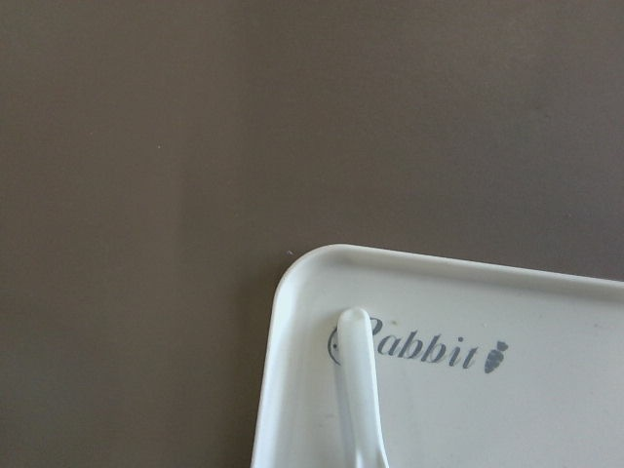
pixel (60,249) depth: 27 cm
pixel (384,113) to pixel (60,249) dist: 20 cm
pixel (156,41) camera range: 26 cm
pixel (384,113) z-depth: 24 cm
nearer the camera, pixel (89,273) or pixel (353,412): Pixel (353,412)
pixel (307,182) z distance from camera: 24 cm
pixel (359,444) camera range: 21 cm
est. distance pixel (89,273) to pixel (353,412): 17 cm
